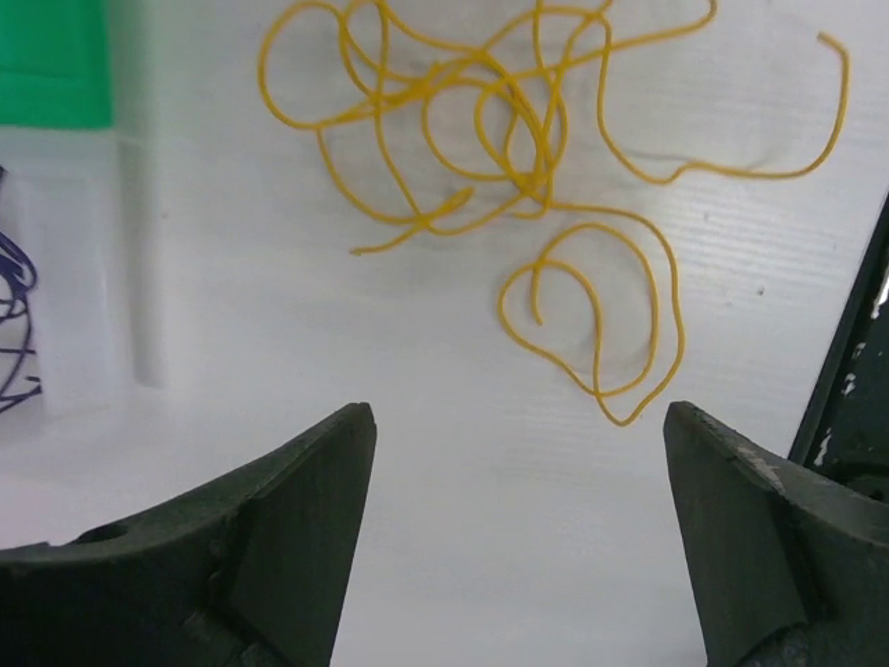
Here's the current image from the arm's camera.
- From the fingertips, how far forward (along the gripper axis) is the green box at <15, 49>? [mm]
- 94 mm
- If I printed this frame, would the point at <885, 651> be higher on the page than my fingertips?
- No
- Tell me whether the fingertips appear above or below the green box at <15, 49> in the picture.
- Below
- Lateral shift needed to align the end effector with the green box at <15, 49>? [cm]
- Left by 14.5 cm
